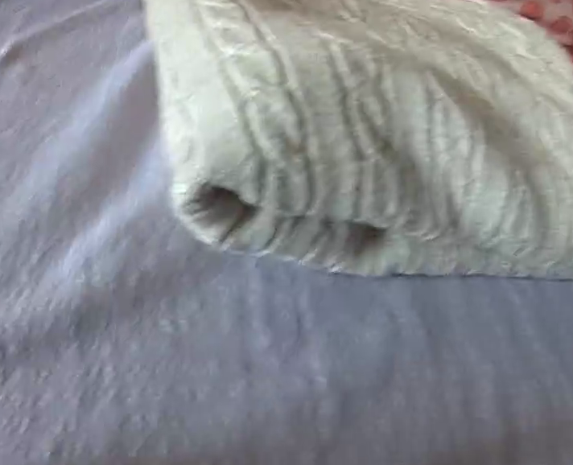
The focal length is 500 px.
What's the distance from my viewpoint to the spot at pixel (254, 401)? About 5.0 in.
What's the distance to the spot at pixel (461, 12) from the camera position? Close to 10.3 in.
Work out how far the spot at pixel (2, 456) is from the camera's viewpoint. It's about 3.8 in away.
